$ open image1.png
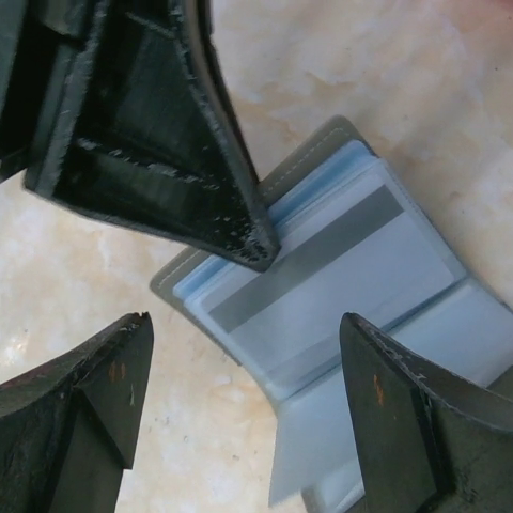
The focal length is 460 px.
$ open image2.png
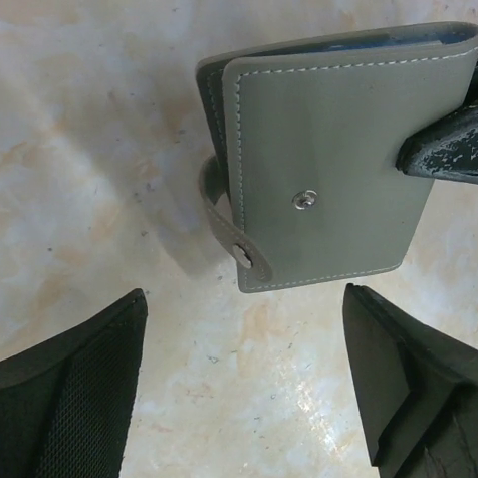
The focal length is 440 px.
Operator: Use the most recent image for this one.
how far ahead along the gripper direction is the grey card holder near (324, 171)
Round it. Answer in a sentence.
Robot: The approach depth from the fingertips to the grey card holder near (324, 171) is about 2 cm.
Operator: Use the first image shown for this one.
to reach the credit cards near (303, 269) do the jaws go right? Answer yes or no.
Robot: Yes.
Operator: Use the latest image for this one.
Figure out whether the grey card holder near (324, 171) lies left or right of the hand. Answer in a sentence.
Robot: In the photo, the grey card holder near (324, 171) is found to the right of the gripper.
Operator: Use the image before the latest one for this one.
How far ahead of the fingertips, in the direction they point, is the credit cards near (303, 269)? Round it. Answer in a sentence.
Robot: Looking down the gripper's axis, the fingertips are behind the credit cards near (303, 269) by 3 cm.
